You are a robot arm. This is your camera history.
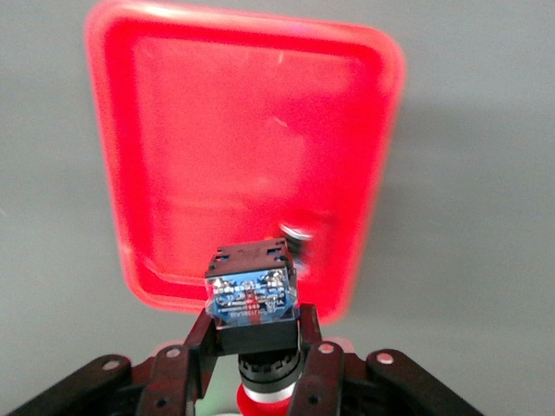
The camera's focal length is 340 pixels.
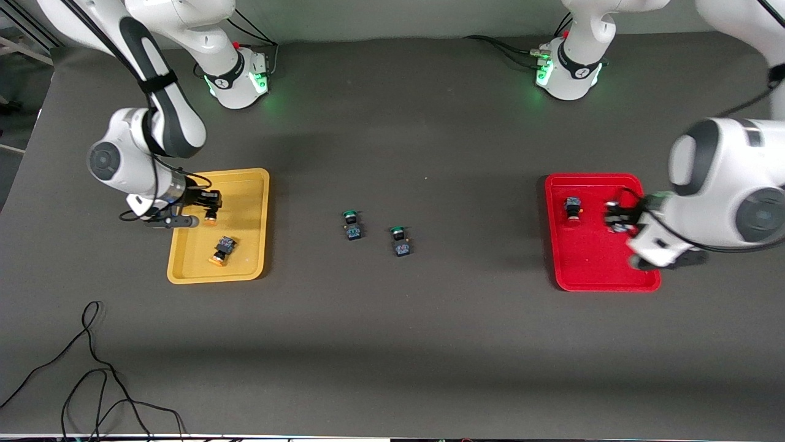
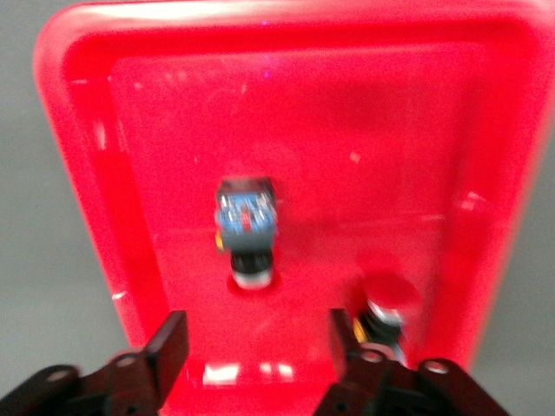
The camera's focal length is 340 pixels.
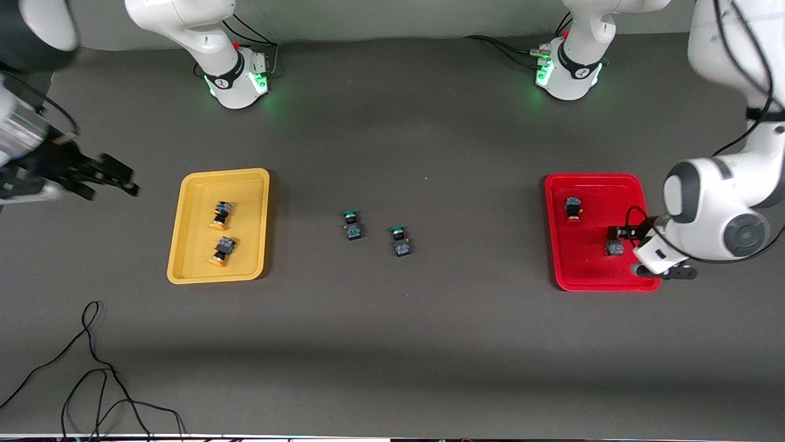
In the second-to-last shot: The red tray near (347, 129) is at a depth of 210 mm.
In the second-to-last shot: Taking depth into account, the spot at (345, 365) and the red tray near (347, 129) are 141 mm apart.
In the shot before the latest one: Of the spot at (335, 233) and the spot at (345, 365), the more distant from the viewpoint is the spot at (335, 233).
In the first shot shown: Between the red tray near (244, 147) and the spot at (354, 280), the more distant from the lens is the spot at (354, 280).
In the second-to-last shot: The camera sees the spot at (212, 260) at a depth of 256 mm.
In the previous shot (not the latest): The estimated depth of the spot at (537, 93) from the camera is 173 mm.
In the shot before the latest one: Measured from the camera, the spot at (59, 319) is 284 mm away.
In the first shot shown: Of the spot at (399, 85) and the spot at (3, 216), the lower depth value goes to the spot at (399, 85).
